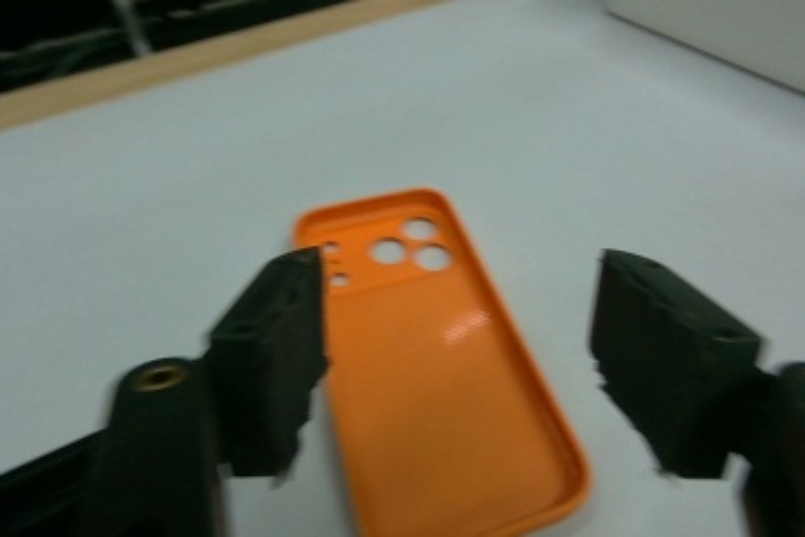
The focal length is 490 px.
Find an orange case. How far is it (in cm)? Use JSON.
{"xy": [466, 464], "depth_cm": 16.3}
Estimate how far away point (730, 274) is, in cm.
22.0
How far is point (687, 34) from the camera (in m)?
0.36
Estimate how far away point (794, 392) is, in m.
0.06
